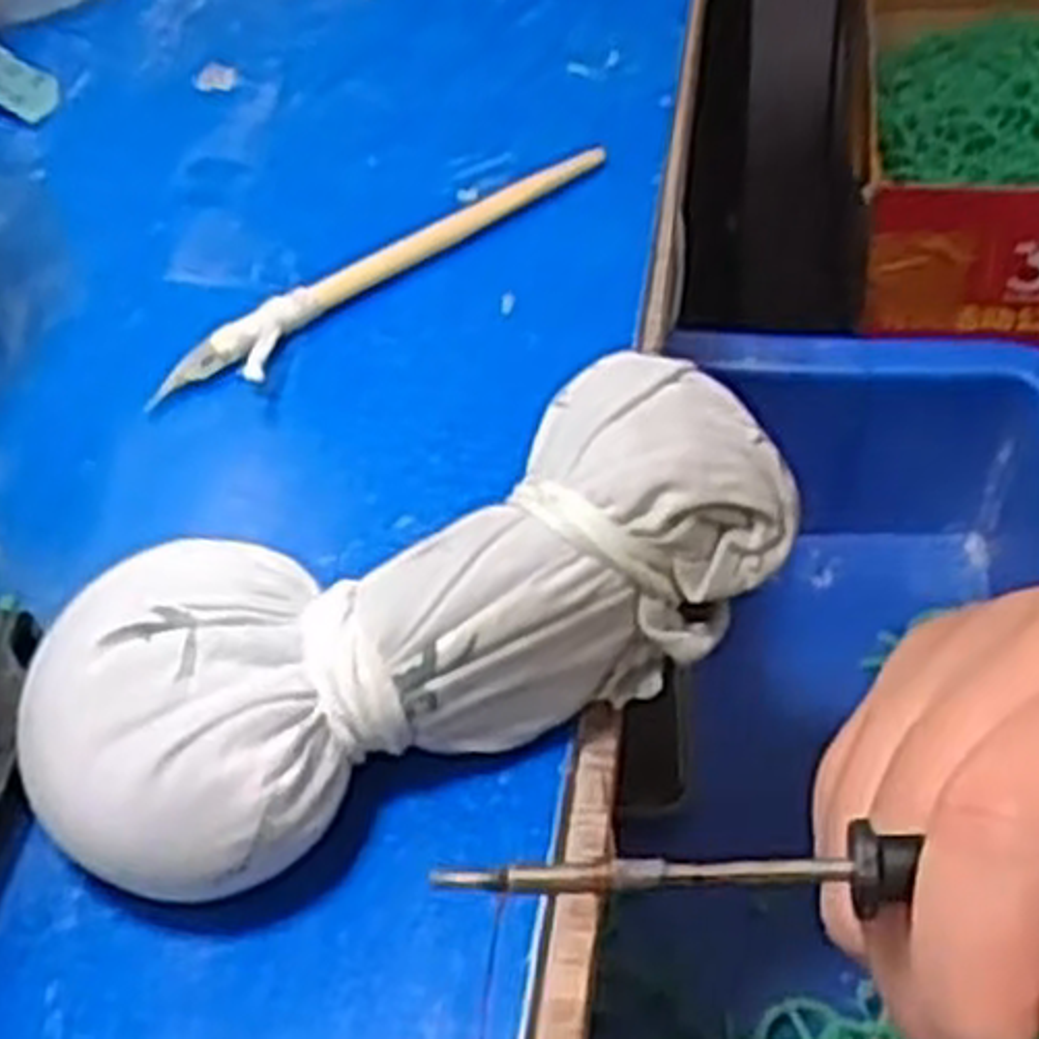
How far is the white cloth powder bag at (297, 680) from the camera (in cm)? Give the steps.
Opposite edges: (27, 800), (770, 436)
Real size: about 14.5 cm
Size in pixels = sqrt((770 - 27)^2 + (800 - 436)^2) = 827 px
Focal length: about 1600 px
Depth = focal length * real size / size in pixels = 1600 * 14.5 / 827 = 28.1 cm
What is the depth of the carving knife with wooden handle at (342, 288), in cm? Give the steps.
Opposite edges: (149, 405), (603, 148)
Real size: about 11.8 cm
Size in pixels = sqrt((603 - 149)^2 + (405 - 148)^2) = 522 px
Depth = focal length * real size / size in pixels = 1600 * 11.8 / 522 = 36.2 cm
